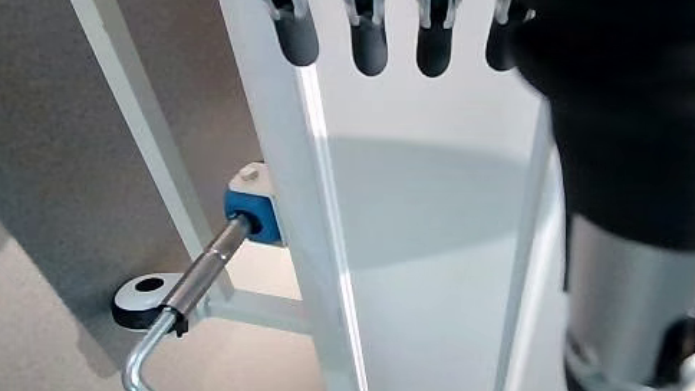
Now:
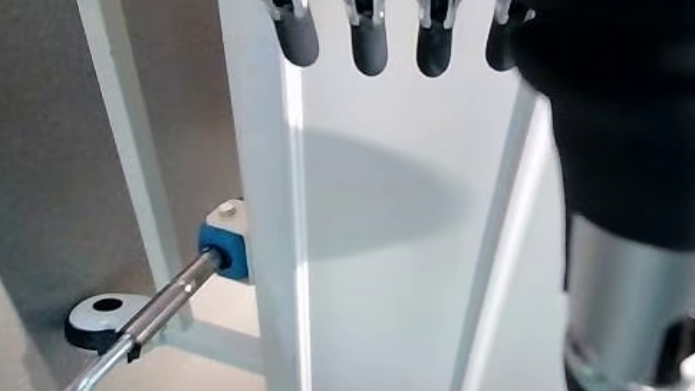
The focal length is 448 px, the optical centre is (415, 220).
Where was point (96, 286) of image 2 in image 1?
[136, 268]
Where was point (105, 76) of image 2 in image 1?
[101, 54]
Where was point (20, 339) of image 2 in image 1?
[72, 326]
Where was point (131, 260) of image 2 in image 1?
[165, 240]
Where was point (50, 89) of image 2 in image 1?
[53, 77]
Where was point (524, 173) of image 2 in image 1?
hidden
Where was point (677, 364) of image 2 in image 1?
on the gripper
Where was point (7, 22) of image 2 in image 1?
out of view
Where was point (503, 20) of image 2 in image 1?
on the gripper
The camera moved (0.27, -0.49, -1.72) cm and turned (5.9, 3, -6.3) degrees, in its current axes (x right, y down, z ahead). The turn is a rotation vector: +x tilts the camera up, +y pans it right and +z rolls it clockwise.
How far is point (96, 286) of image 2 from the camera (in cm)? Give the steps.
Match in image 1: (136, 268)
Lens distortion: small
With the camera's turn undone = (136, 268) rotated by (-5.9, -3, 6.3) degrees = (92, 284)
Parallax in x = 92 − 96 = -4 px, too small to triangulate
Estimated depth ≈ 63.0 cm
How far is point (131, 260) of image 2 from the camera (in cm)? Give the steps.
Match in image 1: (165, 240)
Lens distortion: small
With the camera's turn undone = (165, 240) rotated by (-5.9, -3, 6.3) degrees = (128, 258)
Parallax in x = 128 − 131 = -3 px, too small to triangulate
Estimated depth ≈ 66.7 cm
